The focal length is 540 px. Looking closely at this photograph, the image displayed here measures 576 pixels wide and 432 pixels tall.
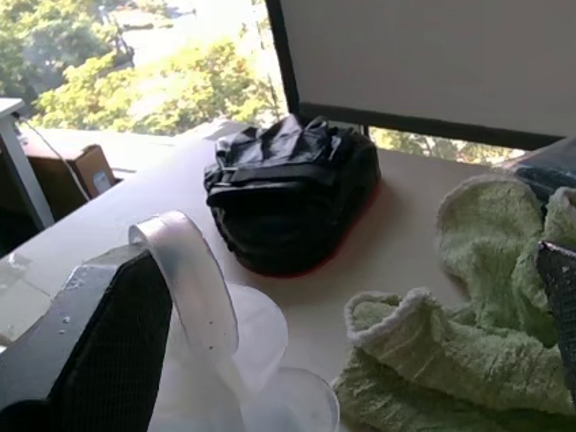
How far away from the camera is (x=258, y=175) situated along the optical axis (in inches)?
21.13

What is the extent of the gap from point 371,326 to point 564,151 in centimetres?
24.6

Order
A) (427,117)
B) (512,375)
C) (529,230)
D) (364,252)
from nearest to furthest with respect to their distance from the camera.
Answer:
(512,375)
(529,230)
(364,252)
(427,117)

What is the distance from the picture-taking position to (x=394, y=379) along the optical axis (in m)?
0.371

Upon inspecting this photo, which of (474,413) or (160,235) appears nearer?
(160,235)

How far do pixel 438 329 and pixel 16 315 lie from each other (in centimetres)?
46.5

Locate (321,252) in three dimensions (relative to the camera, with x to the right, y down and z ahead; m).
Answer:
(0.031, 0.035, 0.523)

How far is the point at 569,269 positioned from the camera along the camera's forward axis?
0.292ft

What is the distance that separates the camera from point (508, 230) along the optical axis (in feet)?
1.436

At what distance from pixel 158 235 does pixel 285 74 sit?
0.839 metres

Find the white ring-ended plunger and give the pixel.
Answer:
(192, 285)

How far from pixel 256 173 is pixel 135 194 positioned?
0.290 m

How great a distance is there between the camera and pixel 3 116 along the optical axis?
119.7cm

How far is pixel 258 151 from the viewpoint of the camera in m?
0.588

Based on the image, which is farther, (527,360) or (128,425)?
(527,360)

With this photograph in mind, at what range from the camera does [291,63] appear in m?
0.883

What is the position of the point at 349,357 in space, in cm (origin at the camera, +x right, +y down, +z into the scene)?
(4.4, 10.3, 38.8)

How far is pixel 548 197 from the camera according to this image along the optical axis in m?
0.432
